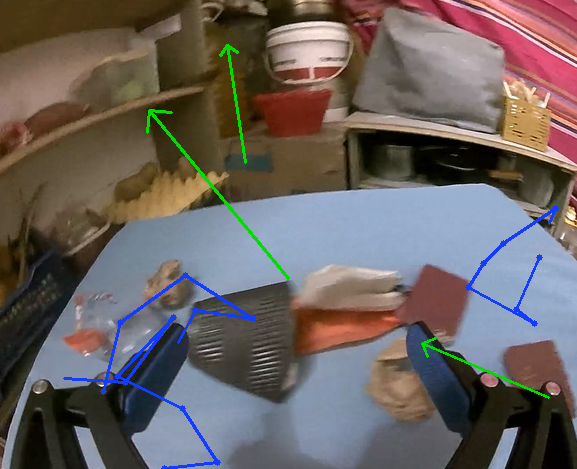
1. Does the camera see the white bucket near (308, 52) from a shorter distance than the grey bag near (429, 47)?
Nope
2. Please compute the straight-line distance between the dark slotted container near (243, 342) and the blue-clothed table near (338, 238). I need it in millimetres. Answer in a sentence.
A straight line from the dark slotted container near (243, 342) to the blue-clothed table near (338, 238) would be 194mm long.
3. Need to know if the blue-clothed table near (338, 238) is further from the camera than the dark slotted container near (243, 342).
Yep
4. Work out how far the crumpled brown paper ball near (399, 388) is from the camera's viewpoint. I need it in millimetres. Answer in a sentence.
The camera is separated from the crumpled brown paper ball near (399, 388) by 135mm.
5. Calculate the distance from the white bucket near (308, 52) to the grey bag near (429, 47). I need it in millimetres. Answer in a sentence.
As the crow flies, the white bucket near (308, 52) to the grey bag near (429, 47) is 394mm.
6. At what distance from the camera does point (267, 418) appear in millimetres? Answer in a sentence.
Point (267, 418) lies at roughly 155mm from the camera.
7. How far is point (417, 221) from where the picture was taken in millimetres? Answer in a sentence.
The camera sees point (417, 221) at a depth of 337mm.
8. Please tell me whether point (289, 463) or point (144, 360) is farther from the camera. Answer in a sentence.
Comparing how far point (289, 463) and point (144, 360) are from the camera, the farther is point (289, 463).
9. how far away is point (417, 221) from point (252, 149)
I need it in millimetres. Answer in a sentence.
Going straight from point (252, 149) to point (417, 221) covers 515mm.
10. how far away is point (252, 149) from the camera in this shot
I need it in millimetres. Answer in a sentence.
The depth of point (252, 149) is 714mm.
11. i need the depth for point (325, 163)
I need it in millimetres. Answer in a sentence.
The camera is separated from point (325, 163) by 645mm.
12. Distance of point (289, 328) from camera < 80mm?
Nope
